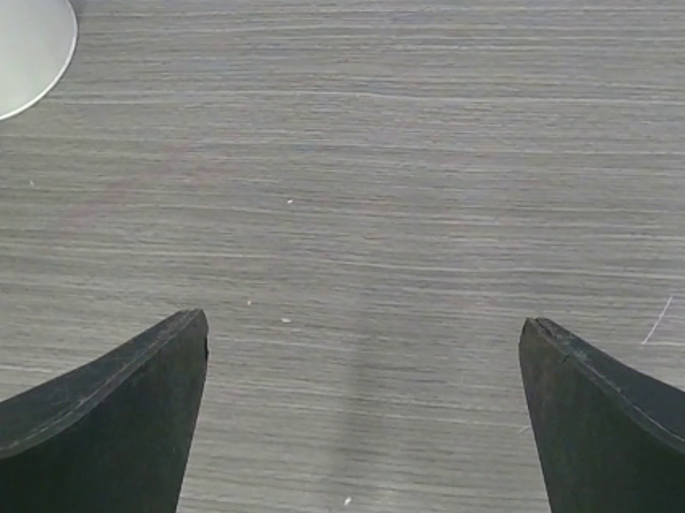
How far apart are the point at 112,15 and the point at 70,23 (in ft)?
0.083

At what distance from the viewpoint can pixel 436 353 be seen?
0.989 ft

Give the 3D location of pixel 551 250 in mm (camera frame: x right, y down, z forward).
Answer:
(103, -3, 307)

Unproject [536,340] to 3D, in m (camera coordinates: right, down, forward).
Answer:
(0.042, 0.018, 0.137)

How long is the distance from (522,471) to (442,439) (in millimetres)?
38

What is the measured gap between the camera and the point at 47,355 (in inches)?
13.23

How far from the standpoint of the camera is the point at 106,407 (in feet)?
0.319

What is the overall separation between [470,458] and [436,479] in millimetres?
18

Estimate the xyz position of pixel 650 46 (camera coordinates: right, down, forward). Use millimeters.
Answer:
(165, -113, 330)

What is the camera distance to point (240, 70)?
37.1 centimetres

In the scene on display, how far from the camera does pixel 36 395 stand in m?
0.098

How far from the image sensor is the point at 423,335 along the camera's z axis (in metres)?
0.305

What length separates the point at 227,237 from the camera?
0.339 metres

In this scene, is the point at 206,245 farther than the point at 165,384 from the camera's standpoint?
Yes

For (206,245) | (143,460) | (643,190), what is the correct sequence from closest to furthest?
1. (143,460)
2. (643,190)
3. (206,245)

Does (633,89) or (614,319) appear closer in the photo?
(614,319)

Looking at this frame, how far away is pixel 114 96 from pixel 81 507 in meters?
0.332

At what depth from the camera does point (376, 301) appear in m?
0.314

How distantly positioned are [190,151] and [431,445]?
0.205 m

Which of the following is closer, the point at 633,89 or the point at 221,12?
the point at 633,89

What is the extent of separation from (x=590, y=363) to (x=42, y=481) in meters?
0.086

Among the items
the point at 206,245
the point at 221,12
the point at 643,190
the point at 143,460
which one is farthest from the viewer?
the point at 221,12

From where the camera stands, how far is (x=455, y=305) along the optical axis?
30.7 cm
